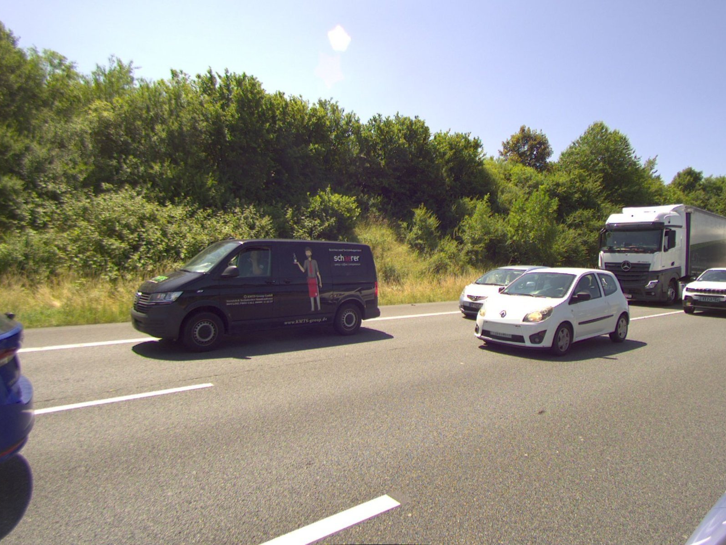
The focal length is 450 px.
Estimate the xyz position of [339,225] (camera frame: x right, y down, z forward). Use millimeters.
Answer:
(-1194, -2305, 23025)

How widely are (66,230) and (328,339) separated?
12.2m

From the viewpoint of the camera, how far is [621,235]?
18554 mm

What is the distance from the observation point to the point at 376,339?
9.01 m

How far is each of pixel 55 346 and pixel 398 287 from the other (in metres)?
13.8

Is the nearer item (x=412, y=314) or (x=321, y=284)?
(x=321, y=284)

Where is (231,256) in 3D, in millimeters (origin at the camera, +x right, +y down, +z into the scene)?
(-2294, -270, 7951)

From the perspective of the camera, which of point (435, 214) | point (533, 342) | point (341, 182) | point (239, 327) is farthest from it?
point (435, 214)

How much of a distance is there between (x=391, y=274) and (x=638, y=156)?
3615 cm

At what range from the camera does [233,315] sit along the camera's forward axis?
26.1ft

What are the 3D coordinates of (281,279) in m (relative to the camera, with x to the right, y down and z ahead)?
(-1.52, 0.12, 8.50)

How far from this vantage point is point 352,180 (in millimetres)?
29521

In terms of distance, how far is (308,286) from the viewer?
28.9 feet

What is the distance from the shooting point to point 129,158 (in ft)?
65.6

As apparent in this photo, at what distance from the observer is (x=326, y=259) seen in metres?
9.15

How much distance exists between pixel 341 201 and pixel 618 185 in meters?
32.3

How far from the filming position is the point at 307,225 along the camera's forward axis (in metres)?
21.4

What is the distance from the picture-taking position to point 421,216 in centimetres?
2674

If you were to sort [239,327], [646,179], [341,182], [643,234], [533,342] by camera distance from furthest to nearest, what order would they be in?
[646,179] > [341,182] > [643,234] > [239,327] > [533,342]

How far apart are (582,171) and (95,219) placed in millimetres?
37130

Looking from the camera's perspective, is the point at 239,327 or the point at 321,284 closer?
the point at 239,327

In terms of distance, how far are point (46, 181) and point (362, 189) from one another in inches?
729
